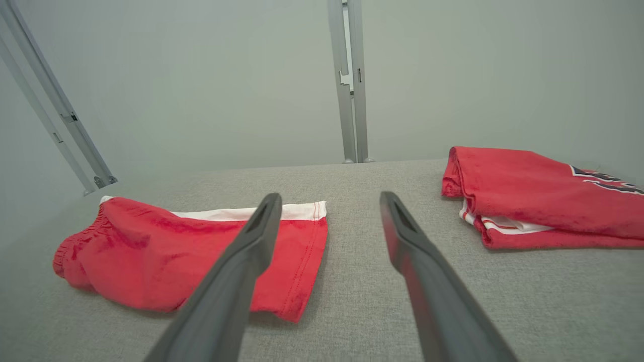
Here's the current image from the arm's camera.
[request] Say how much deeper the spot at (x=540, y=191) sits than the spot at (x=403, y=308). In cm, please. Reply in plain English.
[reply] by 6.3 centimetres
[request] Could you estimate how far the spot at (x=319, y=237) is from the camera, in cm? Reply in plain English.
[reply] Maybe 27.5 centimetres.
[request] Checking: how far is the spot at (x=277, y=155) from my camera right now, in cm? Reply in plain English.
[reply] Roughly 83.7 centimetres from the viewpoint.
